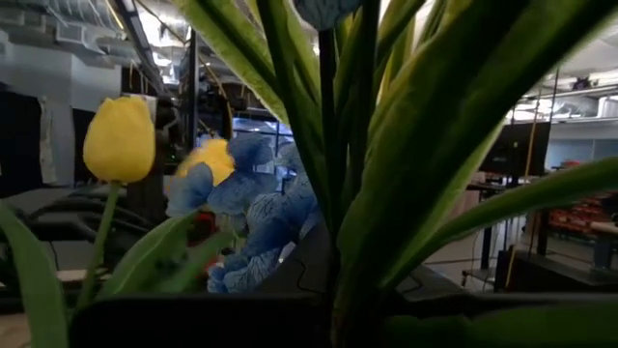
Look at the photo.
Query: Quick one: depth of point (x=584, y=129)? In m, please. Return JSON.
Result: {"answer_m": 4.23}
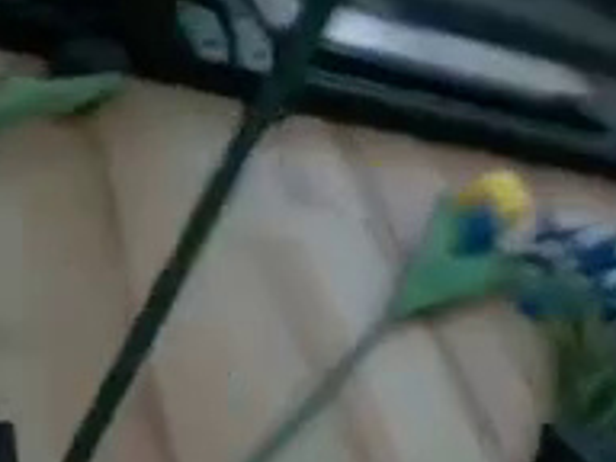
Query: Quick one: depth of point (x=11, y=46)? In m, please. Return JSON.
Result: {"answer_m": 0.53}
